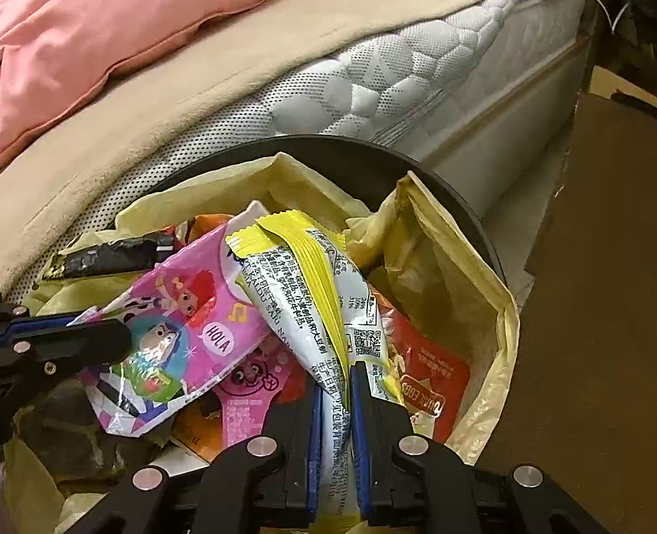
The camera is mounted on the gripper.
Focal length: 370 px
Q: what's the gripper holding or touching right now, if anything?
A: it has a yellow and white printed wrapper between its jaws.
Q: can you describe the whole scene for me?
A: a dark bin with a yellowish liner sits next to a bed and is full of colorful empty-looking wrappers. the bed has a white mattress with a beige cover and something pink on top, and there's a brown cardboard piece on the right. black gripper jaws reach in from the bottom of the view.
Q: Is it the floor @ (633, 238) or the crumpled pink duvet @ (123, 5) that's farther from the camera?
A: the crumpled pink duvet
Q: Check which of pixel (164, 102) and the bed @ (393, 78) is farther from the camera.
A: the bed @ (393, 78)
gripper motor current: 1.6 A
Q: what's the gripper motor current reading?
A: 1.6 A
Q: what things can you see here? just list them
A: trash bin, bin liner, wrappers, bed, pink bedding, cardboard, gripper
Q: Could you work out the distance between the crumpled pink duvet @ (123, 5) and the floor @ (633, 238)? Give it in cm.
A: 38.8 centimetres
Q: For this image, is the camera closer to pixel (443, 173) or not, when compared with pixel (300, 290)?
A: no
